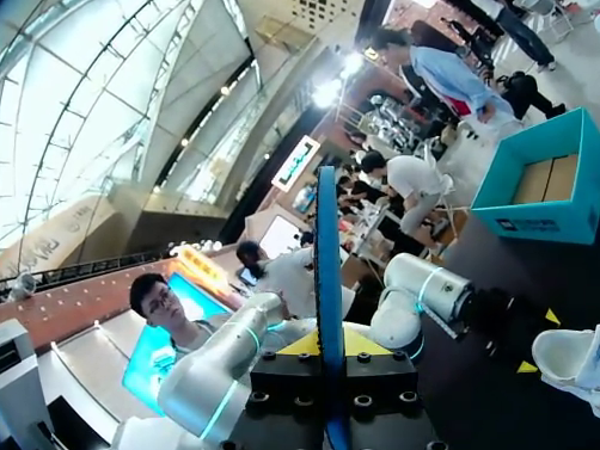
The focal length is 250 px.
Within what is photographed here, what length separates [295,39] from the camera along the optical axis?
17.465ft

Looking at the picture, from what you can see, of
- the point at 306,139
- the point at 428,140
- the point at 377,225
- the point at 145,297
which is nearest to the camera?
the point at 145,297

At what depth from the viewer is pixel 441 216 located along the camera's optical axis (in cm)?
246.0

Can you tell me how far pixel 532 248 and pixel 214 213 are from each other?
23.908 feet

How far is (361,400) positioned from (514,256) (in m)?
0.689

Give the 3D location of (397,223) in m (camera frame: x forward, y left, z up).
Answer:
(2.623, -1.066, 0.019)

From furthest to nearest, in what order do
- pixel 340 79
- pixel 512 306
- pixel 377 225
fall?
pixel 340 79 > pixel 377 225 > pixel 512 306

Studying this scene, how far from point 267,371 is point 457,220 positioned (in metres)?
2.617

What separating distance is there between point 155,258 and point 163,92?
12.099 feet

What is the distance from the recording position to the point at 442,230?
2351mm

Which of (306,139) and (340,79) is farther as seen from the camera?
(306,139)

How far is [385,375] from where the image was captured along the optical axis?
0.068 metres

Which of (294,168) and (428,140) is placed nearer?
(428,140)

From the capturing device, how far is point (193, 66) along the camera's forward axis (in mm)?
4171

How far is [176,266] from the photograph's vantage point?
4798mm

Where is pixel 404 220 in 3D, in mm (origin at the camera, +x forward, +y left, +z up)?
(2191, -964, 50)

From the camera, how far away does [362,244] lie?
252.5 cm

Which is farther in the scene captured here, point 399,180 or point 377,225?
point 377,225

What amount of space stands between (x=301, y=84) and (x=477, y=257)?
702.3 cm

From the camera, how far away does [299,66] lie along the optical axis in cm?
575.7

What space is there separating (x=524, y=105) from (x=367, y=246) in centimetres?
207.9

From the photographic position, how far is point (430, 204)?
206.1cm

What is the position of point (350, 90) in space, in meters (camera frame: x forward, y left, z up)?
(6.041, -1.260, 3.689)
